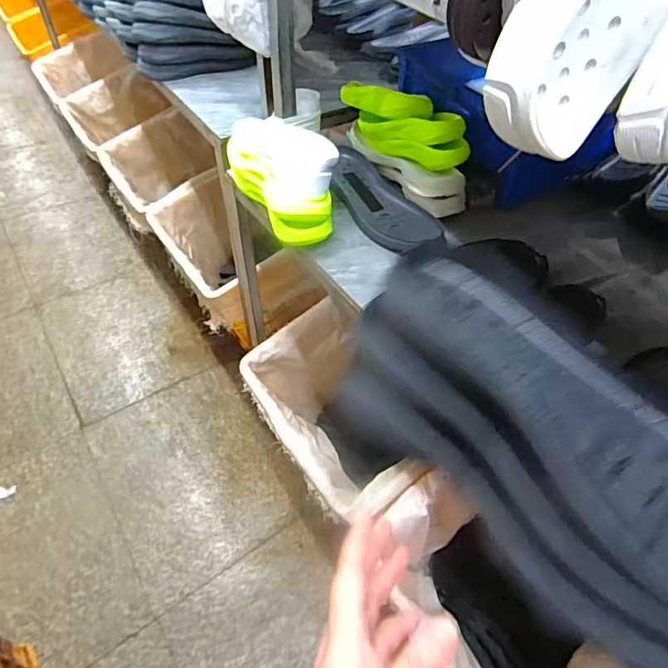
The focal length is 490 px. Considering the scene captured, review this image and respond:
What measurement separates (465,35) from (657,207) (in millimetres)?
686

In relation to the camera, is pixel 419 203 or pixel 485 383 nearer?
pixel 485 383

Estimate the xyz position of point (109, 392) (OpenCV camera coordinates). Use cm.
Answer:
(-72.4, 17.6, 174.1)

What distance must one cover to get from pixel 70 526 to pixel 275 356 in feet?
2.522

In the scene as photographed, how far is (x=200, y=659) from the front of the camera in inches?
49.96

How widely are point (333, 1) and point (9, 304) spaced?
163.3 cm

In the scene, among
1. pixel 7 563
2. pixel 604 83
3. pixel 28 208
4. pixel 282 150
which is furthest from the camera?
pixel 28 208

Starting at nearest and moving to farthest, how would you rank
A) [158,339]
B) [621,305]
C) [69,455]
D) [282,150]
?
[621,305]
[282,150]
[69,455]
[158,339]

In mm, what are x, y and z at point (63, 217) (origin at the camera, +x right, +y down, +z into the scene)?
(-1198, -536, 2307)

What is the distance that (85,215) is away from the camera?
233.4cm

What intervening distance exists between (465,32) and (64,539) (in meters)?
1.572

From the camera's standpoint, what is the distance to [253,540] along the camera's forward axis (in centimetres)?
144.8

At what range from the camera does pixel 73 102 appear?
6.834 feet

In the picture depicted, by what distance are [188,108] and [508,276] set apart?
2.577ft

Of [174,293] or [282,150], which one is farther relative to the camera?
[174,293]

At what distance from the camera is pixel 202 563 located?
140.9 cm

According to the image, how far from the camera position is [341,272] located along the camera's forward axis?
72.1 centimetres

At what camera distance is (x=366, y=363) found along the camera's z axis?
37.6 cm

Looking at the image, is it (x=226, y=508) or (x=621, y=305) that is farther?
(x=226, y=508)

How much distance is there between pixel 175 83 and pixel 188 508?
1.123 m

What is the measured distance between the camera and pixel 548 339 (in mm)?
338

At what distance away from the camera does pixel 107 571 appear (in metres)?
1.399

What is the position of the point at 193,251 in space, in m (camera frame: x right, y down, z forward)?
(-0.457, -0.283, 1.678)
